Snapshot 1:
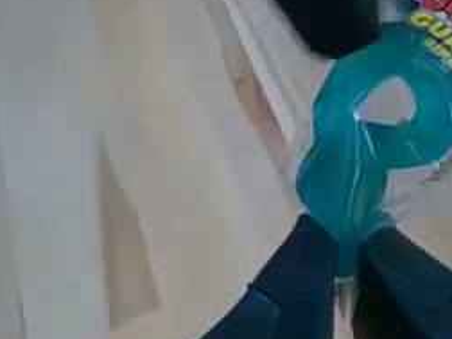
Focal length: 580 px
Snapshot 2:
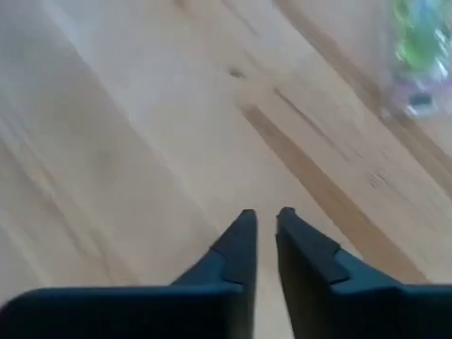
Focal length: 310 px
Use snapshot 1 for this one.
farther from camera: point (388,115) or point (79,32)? Point (79,32)
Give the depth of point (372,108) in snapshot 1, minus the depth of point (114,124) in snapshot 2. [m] -0.059 m
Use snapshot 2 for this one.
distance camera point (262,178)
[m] 0.139 m
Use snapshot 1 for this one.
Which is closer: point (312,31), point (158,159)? Point (312,31)
